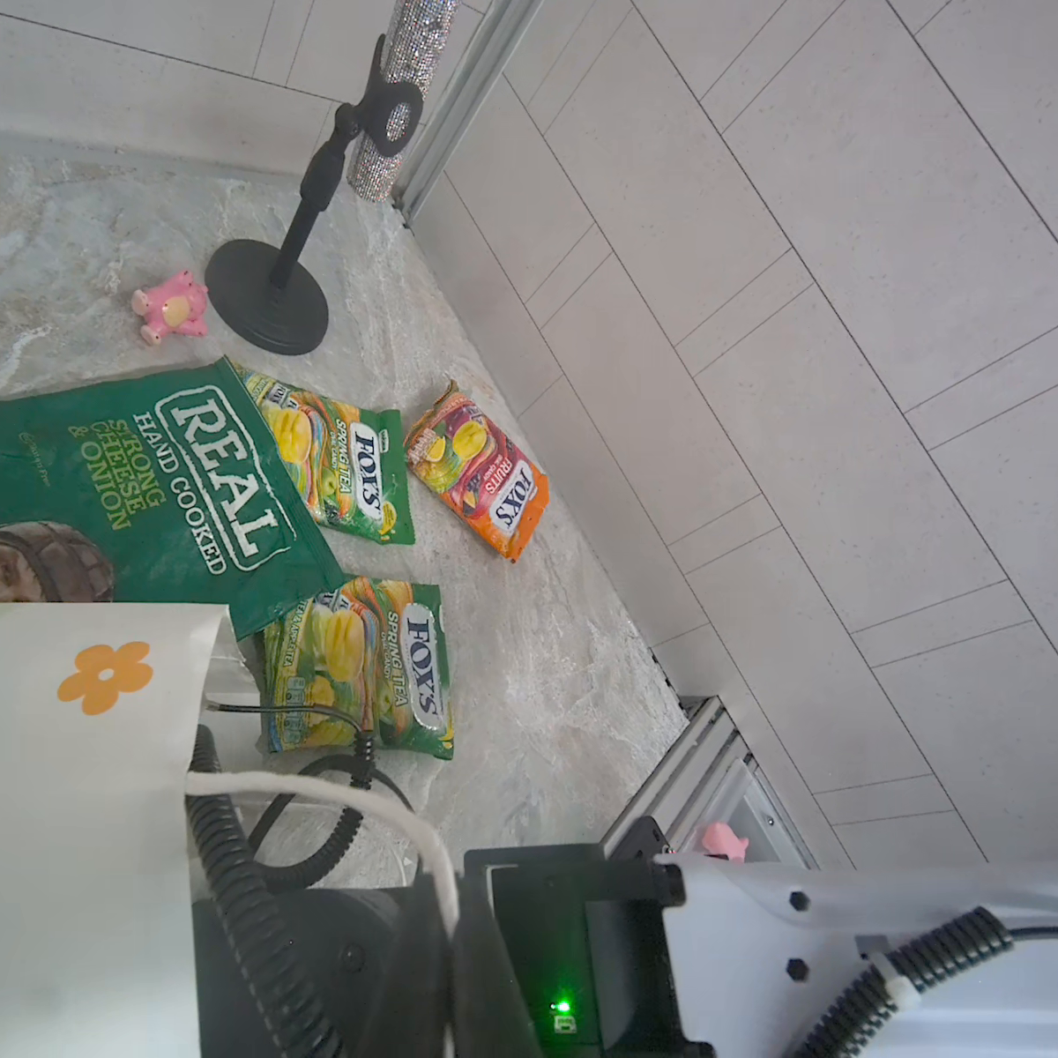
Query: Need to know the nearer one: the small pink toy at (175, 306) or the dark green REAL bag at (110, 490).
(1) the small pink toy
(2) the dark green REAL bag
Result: 2
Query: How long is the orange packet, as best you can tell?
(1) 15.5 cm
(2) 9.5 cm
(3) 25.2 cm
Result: 1
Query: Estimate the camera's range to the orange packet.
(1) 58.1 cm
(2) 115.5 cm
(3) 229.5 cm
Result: 1
